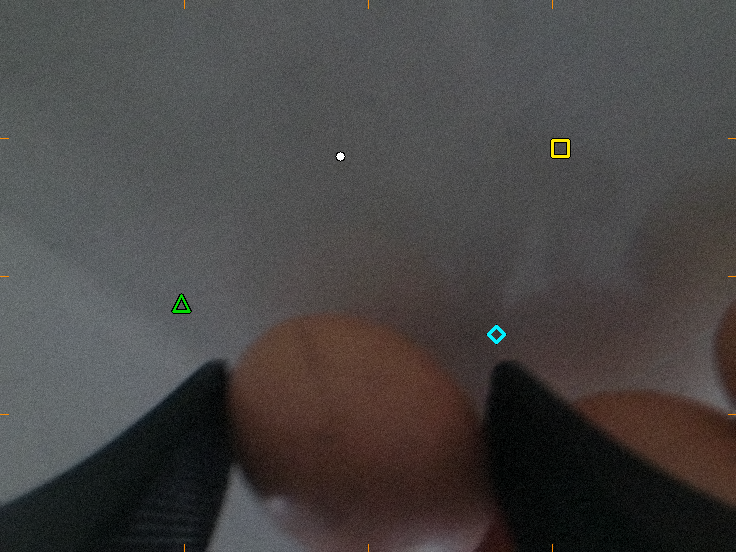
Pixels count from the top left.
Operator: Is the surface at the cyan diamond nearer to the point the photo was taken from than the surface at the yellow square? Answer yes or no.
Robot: no
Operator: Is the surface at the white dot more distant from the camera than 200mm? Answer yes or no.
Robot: no
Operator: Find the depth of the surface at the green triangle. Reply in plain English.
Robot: The surface at the green triangle sits about 135mm away.
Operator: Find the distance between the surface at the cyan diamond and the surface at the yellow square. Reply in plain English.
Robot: I'd say 46mm.
